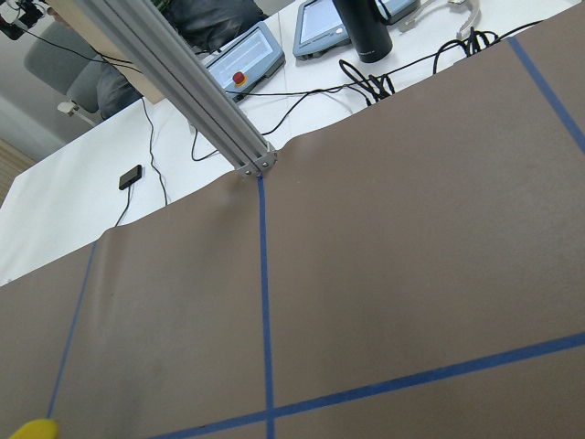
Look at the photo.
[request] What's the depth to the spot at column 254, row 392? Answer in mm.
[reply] ~488 mm
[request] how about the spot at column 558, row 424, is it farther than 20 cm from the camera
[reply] yes
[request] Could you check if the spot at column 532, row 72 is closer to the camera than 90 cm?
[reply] yes
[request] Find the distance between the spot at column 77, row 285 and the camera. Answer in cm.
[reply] ~79.6 cm
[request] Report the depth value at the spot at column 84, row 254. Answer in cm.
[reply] ~84.0 cm
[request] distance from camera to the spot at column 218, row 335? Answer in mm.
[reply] ~561 mm
